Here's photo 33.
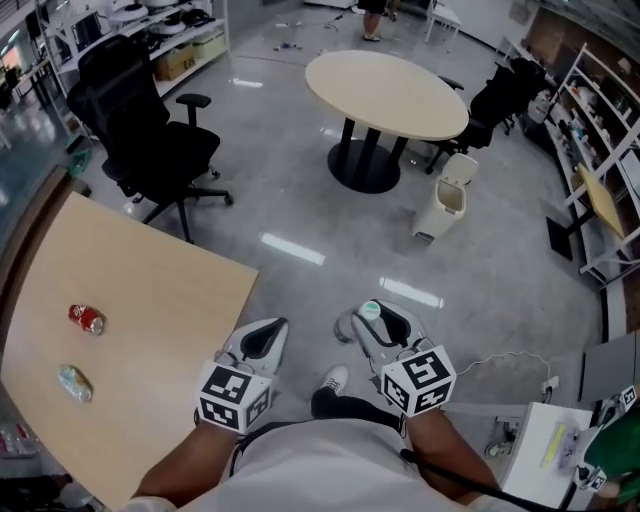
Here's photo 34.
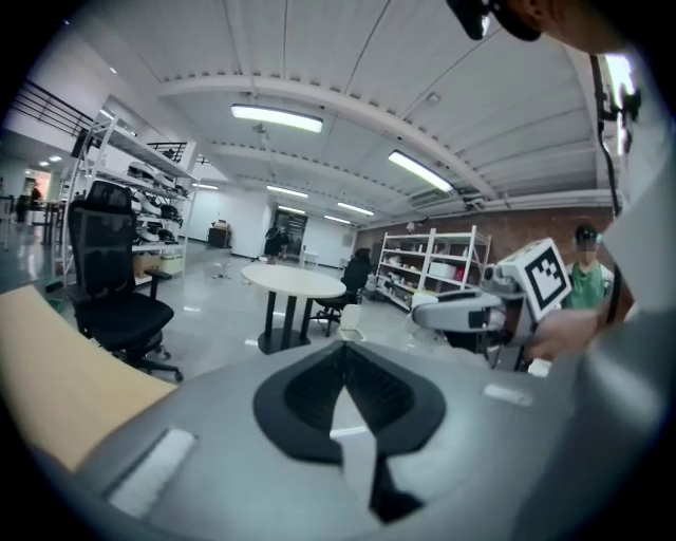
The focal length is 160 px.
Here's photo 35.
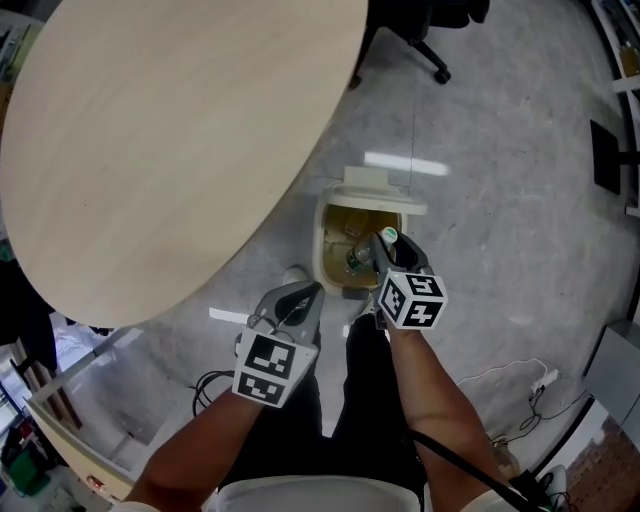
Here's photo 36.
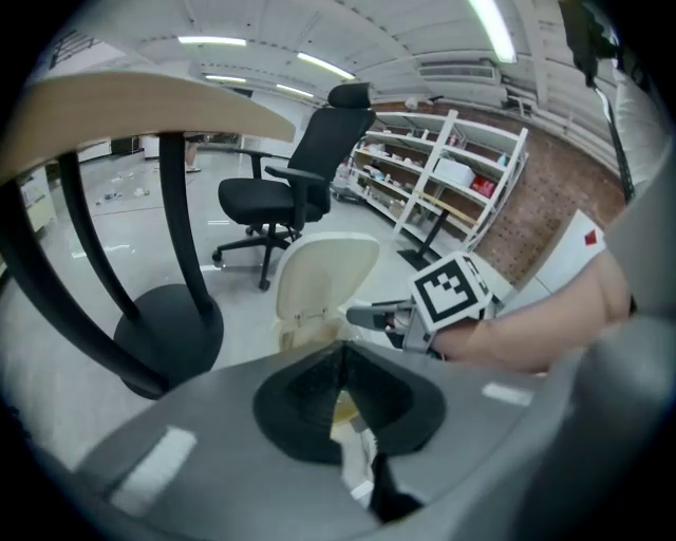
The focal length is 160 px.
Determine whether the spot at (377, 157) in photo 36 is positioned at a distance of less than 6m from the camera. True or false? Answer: True.
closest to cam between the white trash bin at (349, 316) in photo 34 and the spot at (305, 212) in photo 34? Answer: The white trash bin at (349, 316) in photo 34 is closer.
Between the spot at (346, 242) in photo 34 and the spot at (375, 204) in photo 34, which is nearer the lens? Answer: It looks like the spot at (375, 204) in photo 34 is nearer.
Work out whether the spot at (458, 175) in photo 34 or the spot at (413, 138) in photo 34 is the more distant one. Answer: Looks like the spot at (458, 175) in photo 34.
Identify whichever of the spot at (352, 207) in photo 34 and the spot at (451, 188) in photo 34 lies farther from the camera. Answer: Looks like the spot at (352, 207) in photo 34.
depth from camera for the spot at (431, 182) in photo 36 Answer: Its depth is about 2.18m.
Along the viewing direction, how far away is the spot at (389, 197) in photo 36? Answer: I'd say 2.91m.
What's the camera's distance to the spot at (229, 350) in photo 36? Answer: Roughly 0.51m.
